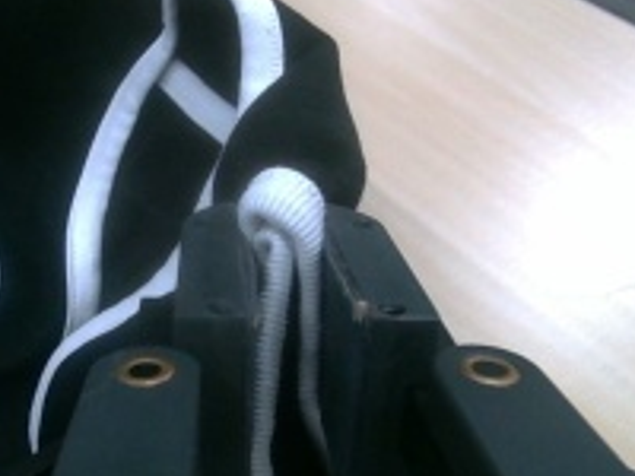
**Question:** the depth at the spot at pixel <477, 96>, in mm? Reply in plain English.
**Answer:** It's 340mm away.

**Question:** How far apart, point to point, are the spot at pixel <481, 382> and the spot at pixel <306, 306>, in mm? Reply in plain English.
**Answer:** Somewhere around 29mm.

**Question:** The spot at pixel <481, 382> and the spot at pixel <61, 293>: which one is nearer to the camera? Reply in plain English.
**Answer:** Going with the spot at pixel <481, 382>.

